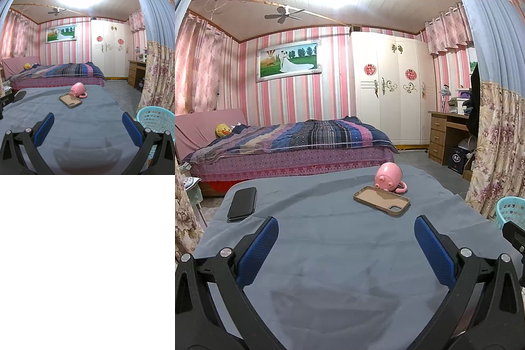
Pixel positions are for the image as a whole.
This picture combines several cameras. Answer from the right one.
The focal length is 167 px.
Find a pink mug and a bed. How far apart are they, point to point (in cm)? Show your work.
Pink mug: at (388, 178), depth ≈ 45.8 cm
Bed: at (297, 151), depth ≈ 129.2 cm
Gap across the image ≈ 53.8 cm
Depth gap = 129.2 - 45.8 = 83.4 cm
Total distance = √(gap across the image² + depth gap²) = √(53.8² + 83.4²) = 99.2 cm
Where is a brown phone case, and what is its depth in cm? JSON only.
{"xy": [382, 201], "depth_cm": 43.7}
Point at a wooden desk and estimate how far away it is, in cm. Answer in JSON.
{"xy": [447, 135], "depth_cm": 191.3}
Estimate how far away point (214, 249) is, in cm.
25.0
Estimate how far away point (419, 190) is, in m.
0.476
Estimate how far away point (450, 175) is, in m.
1.759
